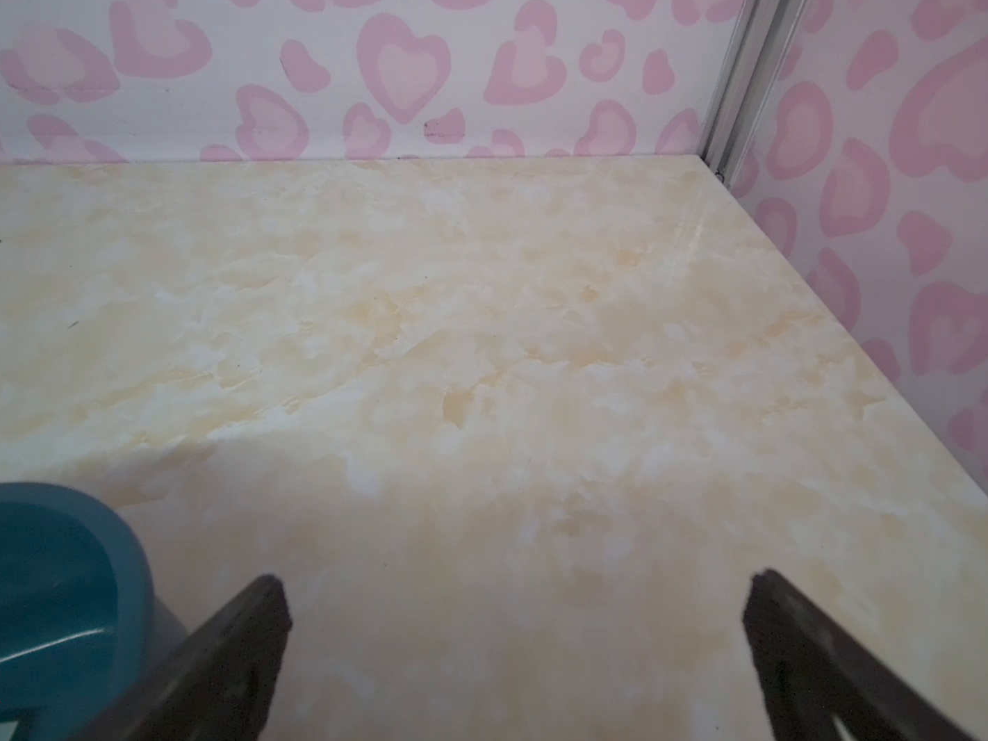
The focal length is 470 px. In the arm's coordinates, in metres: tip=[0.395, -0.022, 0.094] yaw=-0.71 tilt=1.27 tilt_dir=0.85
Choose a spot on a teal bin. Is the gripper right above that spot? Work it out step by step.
Teal bin: at (1, 582)
Where the gripper would land: (499, 692)
Offset right in the picture ≈ -0.152 m
Offset up in the picture ≈ 0.020 m
Picture right, in the arm's axes = (cos(yaw), sin(yaw)) = (cos(-0.71), sin(-0.71)) = (0.758, -0.652)
Picture up, in the arm's axes = (-sin(yaw), cos(yaw)) = (0.652, 0.758)
Move = offset right × picture right + offset up × picture up = -0.152 × (0.758, -0.652) + 0.020 × (0.652, 0.758) = (-0.102, 0.114) m
Goal = tip + move = (0.395, -0.022) + (-0.102, 0.114) = (0.293, 0.092) m
Length of the move = √((-0.102)² + 0.114²) = 0.153 m
Lined up (within 0.02 m)? 0.153 ≥ 0.02, so no
